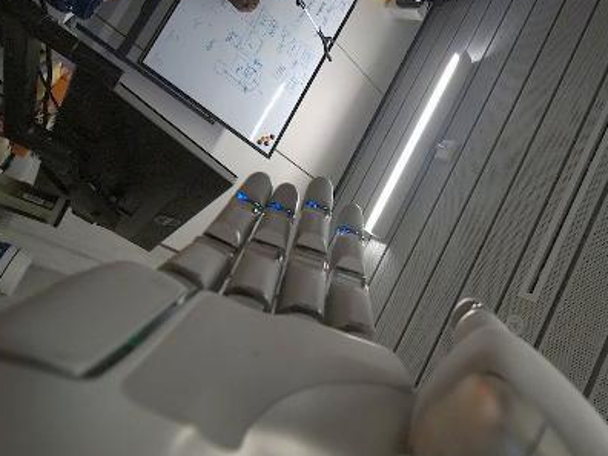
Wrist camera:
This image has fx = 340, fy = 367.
Question: Measured from the camera, is point (469, 63) farther than point (535, 20)? Answer yes or no.
Answer: yes

Question: what depth is point (238, 140) at
(in m) Number only.
Answer: 2.30

Question: 0.63m — is point (533, 307) closer than that to the camera? Answer yes or no.
Answer: no

